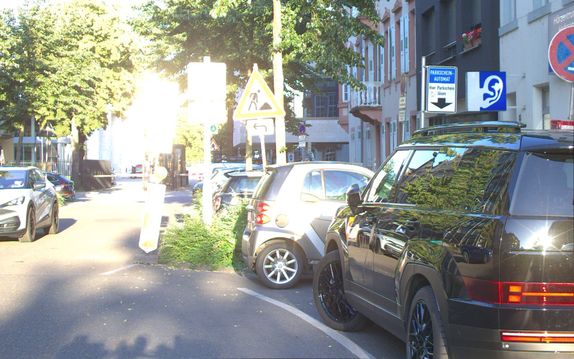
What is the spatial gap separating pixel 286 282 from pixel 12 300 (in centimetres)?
320

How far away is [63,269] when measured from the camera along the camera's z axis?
50.3ft

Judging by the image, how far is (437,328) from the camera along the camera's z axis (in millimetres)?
6191

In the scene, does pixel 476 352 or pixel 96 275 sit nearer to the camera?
pixel 476 352

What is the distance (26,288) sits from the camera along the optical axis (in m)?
12.6

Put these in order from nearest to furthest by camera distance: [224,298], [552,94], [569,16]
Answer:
[224,298] < [569,16] < [552,94]

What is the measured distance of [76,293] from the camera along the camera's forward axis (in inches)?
474

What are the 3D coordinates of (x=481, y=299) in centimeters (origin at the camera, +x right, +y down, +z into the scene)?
(108, 67, 563)

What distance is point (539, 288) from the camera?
535cm

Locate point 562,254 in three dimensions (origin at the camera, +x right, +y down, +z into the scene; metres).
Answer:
(1.45, 0.41, 5.35)

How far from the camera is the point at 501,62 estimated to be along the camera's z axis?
22868 millimetres

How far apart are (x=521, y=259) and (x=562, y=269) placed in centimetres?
31

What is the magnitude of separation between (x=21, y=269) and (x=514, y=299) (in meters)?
11.2

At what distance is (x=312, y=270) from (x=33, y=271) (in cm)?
479

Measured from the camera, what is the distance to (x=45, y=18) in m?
41.7

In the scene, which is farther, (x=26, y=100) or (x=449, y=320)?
(x=26, y=100)

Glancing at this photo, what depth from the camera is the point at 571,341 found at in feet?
17.4

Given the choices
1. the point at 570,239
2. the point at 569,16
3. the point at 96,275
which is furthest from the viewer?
the point at 569,16

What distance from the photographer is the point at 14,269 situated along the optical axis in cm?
1528

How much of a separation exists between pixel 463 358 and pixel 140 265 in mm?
10675

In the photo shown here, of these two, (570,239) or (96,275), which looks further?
(96,275)

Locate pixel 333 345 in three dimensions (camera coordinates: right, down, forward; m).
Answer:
(0.40, 1.41, 8.54)

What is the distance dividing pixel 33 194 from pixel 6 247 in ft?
4.06
